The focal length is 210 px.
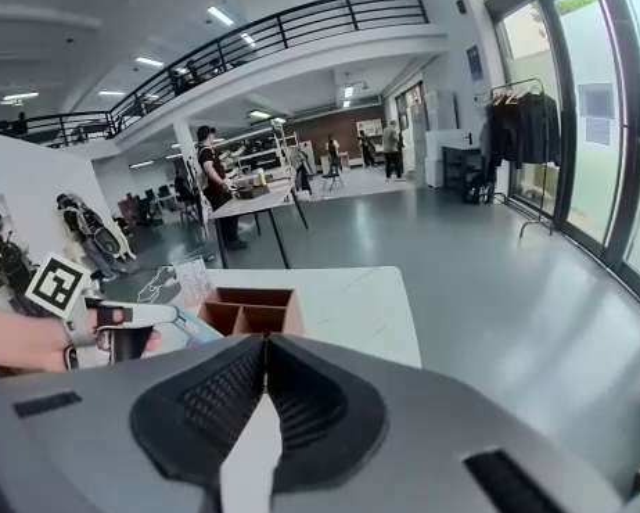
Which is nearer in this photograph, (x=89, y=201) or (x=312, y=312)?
(x=312, y=312)

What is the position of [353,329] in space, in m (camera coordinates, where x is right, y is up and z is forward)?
(0.075, -0.155, 0.450)

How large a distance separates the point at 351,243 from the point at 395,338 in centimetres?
202.0

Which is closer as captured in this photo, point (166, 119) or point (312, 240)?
point (312, 240)

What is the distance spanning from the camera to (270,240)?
107.62 inches

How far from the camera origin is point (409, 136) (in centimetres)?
466.0

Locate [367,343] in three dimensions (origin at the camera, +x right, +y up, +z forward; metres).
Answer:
(0.098, -0.172, 0.415)

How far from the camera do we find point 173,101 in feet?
9.304

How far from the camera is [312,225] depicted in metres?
3.036

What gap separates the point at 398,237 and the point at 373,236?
0.919 feet

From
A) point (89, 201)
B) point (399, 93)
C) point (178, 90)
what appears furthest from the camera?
point (399, 93)

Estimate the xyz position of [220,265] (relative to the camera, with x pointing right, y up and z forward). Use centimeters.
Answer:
(-118.8, -12.7, 234.9)

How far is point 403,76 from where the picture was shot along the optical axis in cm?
385.3

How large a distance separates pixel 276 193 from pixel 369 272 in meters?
1.455

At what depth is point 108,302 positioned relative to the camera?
0.560ft

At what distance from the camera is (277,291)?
0.418 meters

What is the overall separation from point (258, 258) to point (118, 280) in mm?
2272

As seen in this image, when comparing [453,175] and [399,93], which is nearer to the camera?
[453,175]

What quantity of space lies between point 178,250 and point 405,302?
3.450 metres

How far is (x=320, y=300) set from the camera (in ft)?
1.780

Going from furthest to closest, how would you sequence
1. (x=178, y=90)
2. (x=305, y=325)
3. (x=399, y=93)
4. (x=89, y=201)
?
(x=399, y=93) > (x=178, y=90) > (x=89, y=201) > (x=305, y=325)

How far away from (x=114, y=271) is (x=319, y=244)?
330.0 cm

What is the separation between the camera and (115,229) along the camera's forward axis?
248.8 centimetres
